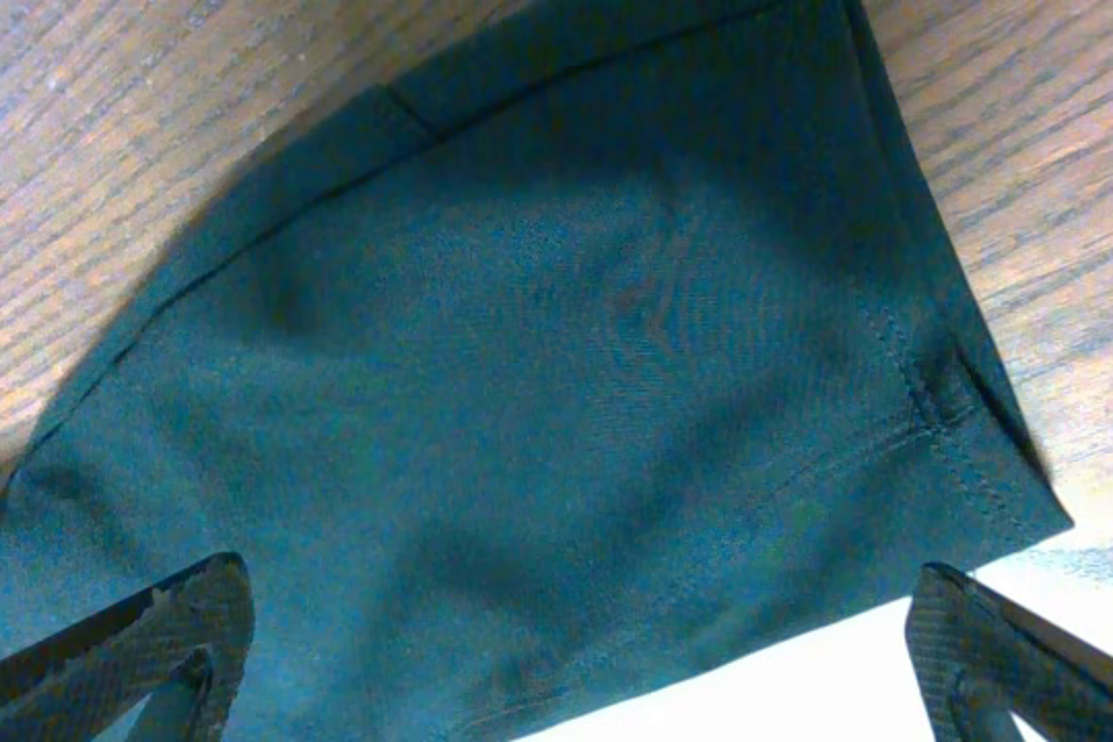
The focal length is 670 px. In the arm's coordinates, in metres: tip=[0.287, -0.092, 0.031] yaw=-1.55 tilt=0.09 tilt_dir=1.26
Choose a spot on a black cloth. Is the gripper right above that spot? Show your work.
Black cloth: pixel (551, 367)
Where the gripper would land: (597, 455)
Gap right in the picture: about -0.009 m
Gap up in the picture: about 0.019 m
Picture right, in the arm's axes = (cos(yaw), sin(yaw)) = (cos(-1.55), sin(-1.55)) = (0.021, -1.000)
Picture up, in the arm's axes = (-sin(yaw), cos(yaw)) = (1.000, 0.021)
Move = gap right * picture right + gap up * picture up = -0.009 * (0.021, -1.000) + 0.019 * (1.000, 0.021) = (0.019, 0.009) m
New position = tip + move = (0.287, -0.092) + (0.019, 0.009) = (0.306, -0.083) m
Distance to move = sqrt(0.019^2 + 0.009^2) = 0.021 m
Lined up (within 0.02 m)? 0.021 >= 0.02, so no
